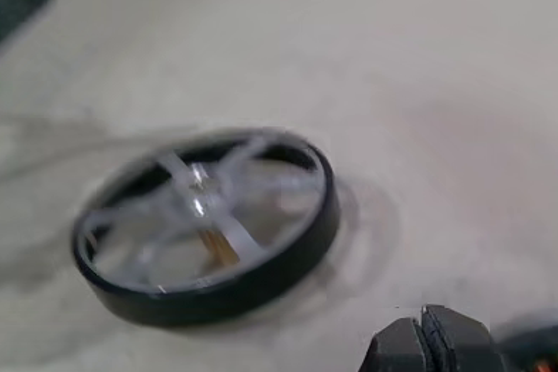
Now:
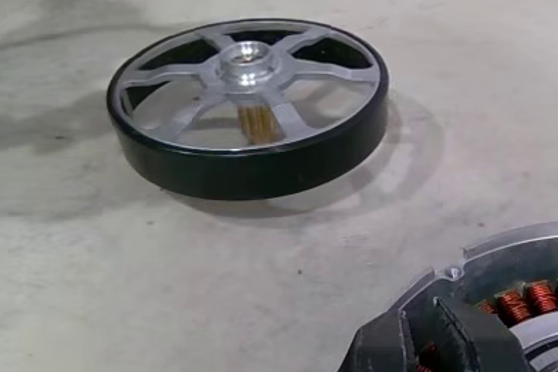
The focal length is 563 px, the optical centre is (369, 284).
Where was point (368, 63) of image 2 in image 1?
[312, 164]
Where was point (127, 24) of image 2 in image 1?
[92, 145]
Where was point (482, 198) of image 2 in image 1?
[442, 276]
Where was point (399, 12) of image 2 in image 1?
[346, 89]
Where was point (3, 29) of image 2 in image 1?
out of view
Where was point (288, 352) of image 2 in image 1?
out of view
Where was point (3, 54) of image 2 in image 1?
out of view
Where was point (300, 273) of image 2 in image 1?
out of view
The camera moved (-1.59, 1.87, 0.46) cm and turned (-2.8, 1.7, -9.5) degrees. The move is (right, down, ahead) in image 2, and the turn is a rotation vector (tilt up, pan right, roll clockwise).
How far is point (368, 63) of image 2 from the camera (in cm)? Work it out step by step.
Same point in image 1: (312, 164)
Lens distortion: small
With the camera's turn undone = (312, 164) rotated by (2.8, -1.7, 9.5) degrees = (318, 125)
Disparity in y = 125 - 63 = 62 px
Pixels from centre = 125 - 284 = -159 px
Depth = (focal length * move down - pixels from centre * move ahead) / disparity = (563 * 1.87 - (-159) * 0.46) / 62 = (1052.81 - (-73.14)) / 62 = 1125.95 / 62 = 18.2 cm
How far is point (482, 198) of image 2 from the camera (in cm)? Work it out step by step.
Same point in image 1: (442, 276)
Lens distortion: small
With the camera's turn undone = (442, 276) rotated by (2.8, -1.7, 9.5) degrees = (428, 259)
Disparity in y = 259 - 198 = 61 px
Pixels from centre = 259 - 284 = -25 px
Depth = (focal length * move down - pixels from centre * move ahead) / disparity = (563 * 1.87 - (-25) * 0.46) / 61 = (1052.81 - (-11.5)) / 61 = 1064.31 / 61 = 17.4 cm
